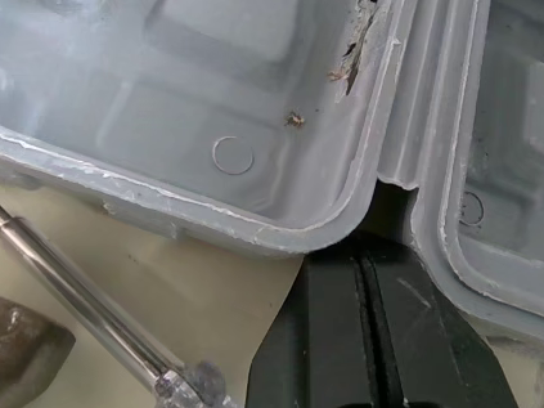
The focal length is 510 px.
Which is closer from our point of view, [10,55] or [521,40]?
[10,55]

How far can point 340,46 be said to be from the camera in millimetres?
107

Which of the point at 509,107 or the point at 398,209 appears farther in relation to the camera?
the point at 509,107

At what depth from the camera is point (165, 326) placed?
9.8 centimetres

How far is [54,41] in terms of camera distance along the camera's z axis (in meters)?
0.10

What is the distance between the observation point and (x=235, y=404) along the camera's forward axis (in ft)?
0.31

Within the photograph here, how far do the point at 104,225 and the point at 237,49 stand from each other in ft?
0.15

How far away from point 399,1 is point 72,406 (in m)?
0.10

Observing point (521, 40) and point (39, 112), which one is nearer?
point (39, 112)

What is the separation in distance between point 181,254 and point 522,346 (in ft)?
0.22

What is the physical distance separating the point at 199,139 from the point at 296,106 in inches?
0.83

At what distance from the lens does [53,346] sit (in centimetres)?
9.1

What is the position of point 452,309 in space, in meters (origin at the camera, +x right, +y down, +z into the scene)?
(0.025, 0.015, 0.070)

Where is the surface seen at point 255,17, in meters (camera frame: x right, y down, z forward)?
(-0.003, -0.040, 0.109)

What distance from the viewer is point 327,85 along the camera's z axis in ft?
0.34

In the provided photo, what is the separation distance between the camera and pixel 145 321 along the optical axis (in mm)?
97

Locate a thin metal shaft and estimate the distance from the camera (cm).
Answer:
(61, 290), 9.4 cm

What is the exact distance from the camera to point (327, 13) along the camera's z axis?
113 mm
